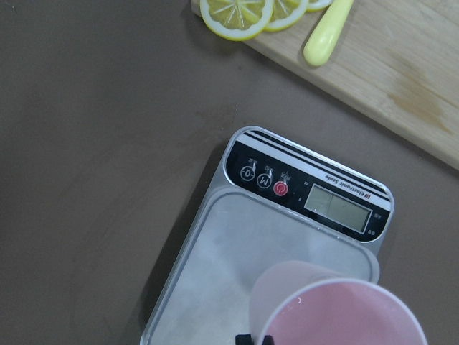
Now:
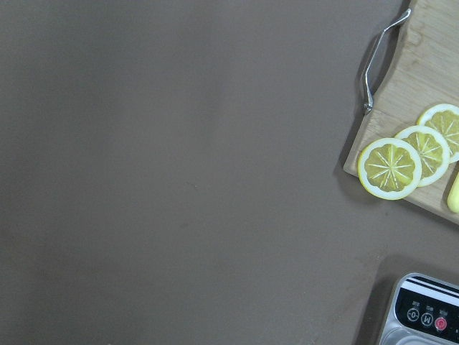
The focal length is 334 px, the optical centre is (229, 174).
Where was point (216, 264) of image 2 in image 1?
[30, 99]
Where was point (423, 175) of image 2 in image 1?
[274, 15]
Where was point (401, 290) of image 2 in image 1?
[236, 143]
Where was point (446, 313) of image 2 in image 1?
[289, 178]
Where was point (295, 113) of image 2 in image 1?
out of view
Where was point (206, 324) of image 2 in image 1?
[10, 164]
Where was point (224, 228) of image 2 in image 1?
[44, 60]
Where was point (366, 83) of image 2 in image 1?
out of view
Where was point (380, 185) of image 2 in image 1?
[223, 22]
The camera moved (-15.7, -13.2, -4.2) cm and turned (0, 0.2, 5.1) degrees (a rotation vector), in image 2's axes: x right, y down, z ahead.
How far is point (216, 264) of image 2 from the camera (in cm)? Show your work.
Match in image 1: (30, 99)
Lens distortion: small
Without the rotation = (30, 99) rotated by (0, -0.2, -5.1) degrees = (23, 117)
Disparity in x = 23 − 216 = -193 px
Pixels from centre = 23 − 229 = -206 px
Depth = (focal length × move right − pixels from centre × move ahead) ÷ disparity = (334 × (-15.7) − (-206) × (-4.2)) ÷ (-193) = (-5243.8 − 865.2) ÷ (-193) = -6109 ÷ (-193) = 31.7 cm
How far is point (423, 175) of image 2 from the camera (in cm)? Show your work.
Match in image 1: (274, 15)
Lens distortion: small
Without the rotation = (274, 15) rotated by (0, -0.2, -5.1) degrees = (259, 12)
Disparity in x = 259 − 423 = -164 px
Pixels from centre = 259 − 229 = 30 px
Depth = (focal length × move right − pixels from centre × move ahead) ÷ disparity = (334 × (-15.7) − 30 × (-4.2)) ÷ (-164) = (-5243.8 − (-126)) ÷ (-164) = -5117.8 ÷ (-164) = 31.2 cm
